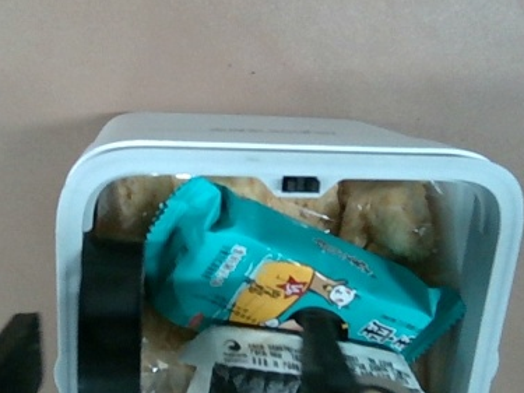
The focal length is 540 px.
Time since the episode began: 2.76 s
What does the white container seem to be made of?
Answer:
Hard plastic
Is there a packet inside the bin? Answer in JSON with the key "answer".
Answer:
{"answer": "yes"}
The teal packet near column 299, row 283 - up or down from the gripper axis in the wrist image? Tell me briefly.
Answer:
Up from the camera's view.
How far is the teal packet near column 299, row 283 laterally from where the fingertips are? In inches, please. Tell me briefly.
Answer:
Approximately 1.7 inches right.
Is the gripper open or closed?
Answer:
Open
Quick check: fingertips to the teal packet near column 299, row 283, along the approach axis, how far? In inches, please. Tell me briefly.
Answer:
Looks like 0.7 inches.
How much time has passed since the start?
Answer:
2.76 s
